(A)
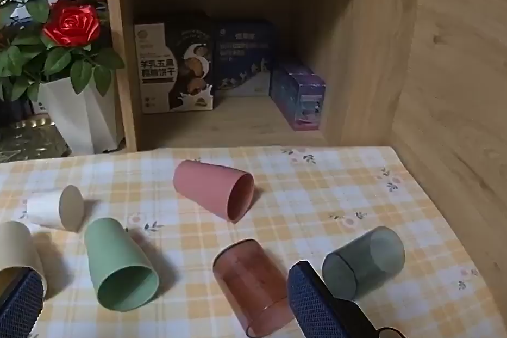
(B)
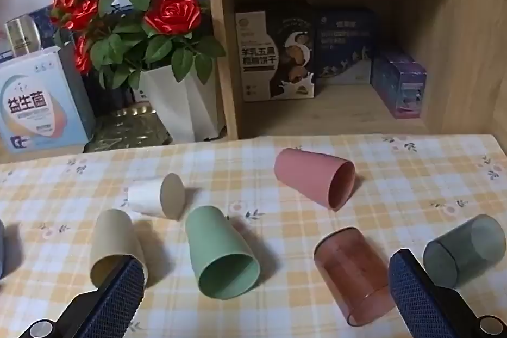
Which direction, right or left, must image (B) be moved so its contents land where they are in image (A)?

left

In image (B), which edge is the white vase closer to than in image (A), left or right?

right

